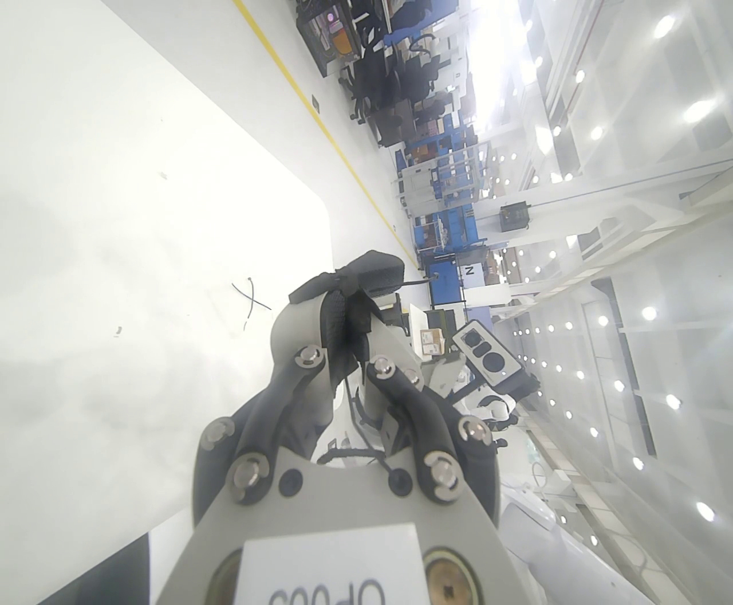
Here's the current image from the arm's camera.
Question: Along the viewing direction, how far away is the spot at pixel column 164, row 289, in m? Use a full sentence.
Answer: The spot at pixel column 164, row 289 appears at a camera distance of 0.3 metres.

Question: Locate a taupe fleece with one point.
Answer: I don't see any taupe fleece in this image.

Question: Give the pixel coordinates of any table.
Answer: column 113, row 171

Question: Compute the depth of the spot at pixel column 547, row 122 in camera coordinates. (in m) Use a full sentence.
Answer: The distance between the lens and the spot at pixel column 547, row 122 is 4.9 metres.

